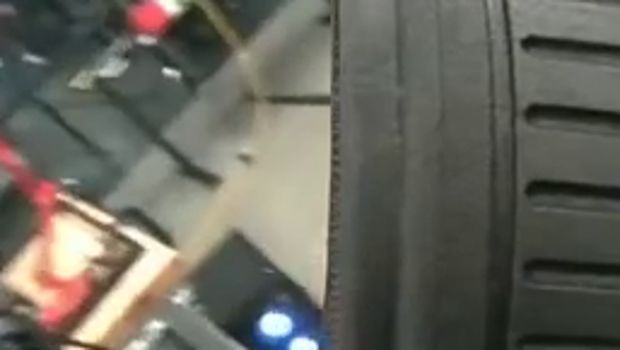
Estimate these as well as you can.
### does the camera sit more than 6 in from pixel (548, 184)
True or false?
False.

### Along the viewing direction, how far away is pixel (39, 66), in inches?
Approximately 173.9 in.

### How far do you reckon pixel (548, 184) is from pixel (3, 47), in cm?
Approximately 460.5 cm.

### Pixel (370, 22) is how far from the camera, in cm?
Approximately 7.2 cm.

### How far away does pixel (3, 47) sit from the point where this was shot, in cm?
Approximately 434.3 cm.

